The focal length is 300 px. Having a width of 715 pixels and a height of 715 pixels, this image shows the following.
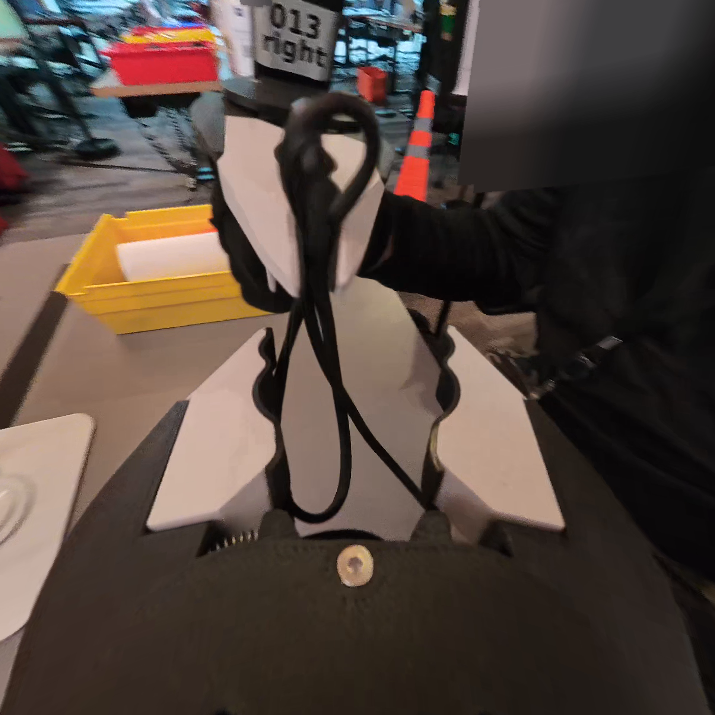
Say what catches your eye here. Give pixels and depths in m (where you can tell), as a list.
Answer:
- bundled black cable (321, 348)
- table (135, 371): 0.441 m

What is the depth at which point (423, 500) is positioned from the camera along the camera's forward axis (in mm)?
324

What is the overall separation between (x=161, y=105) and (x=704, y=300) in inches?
76.47

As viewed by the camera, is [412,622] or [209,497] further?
[209,497]

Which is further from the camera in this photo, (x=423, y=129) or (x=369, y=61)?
(x=369, y=61)

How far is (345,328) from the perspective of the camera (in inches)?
19.42

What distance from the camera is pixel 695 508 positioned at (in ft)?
0.816

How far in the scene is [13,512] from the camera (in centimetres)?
31.6

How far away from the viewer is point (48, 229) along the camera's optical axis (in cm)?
202.3

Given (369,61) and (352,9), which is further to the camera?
(369,61)

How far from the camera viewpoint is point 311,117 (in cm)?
6.5

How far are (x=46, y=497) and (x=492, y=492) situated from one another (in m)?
0.473

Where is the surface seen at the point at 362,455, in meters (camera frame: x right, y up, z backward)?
(0.006, -0.118, -0.363)

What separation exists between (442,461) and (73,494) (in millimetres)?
443

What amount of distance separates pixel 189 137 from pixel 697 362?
3712 millimetres

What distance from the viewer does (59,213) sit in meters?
2.158

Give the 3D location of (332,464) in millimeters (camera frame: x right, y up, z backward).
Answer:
(-30, -127, -357)

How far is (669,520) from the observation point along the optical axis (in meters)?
0.271
